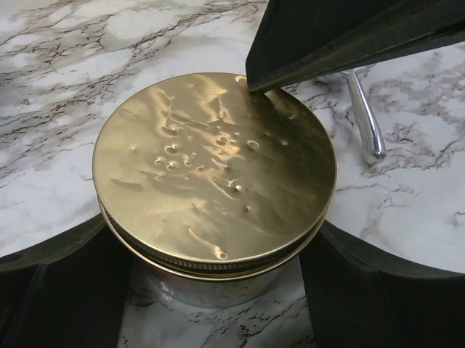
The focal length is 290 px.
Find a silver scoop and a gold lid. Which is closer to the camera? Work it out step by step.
Silver scoop: pixel (373, 148), depth ≈ 17.6 cm
Gold lid: pixel (215, 173), depth ≈ 9.1 cm
Depths: 9.1 < 17.6
Closer to the camera: gold lid
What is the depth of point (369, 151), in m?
0.179
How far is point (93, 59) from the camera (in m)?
0.215
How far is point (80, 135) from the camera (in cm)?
17.5
